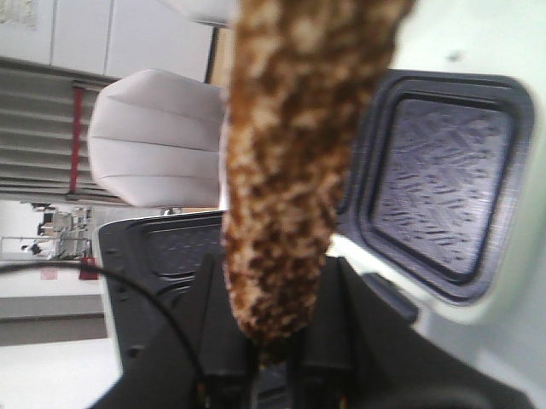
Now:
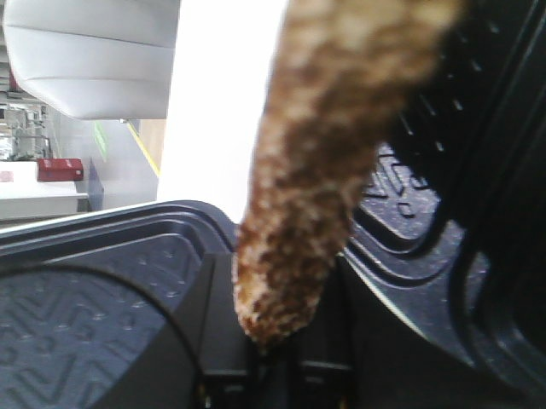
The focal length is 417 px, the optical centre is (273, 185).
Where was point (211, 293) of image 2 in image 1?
on the gripper
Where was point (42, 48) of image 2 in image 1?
[117, 153]
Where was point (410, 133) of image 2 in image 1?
hidden
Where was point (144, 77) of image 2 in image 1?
[194, 174]
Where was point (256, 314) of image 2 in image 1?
moved
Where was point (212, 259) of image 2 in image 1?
on the gripper
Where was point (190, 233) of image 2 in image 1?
hidden
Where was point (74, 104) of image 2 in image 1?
[139, 195]
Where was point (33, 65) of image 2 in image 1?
[109, 166]
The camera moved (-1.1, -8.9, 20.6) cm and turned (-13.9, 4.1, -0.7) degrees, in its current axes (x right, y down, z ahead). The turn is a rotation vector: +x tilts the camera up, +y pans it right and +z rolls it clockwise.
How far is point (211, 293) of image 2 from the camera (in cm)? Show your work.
Same point in image 1: it moves with the camera, so can't triangulate
Depth ≈ 9.2 cm
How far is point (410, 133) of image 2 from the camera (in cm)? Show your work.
Same point in image 1: hidden, so can't triangulate
Depth ≈ 14.5 cm
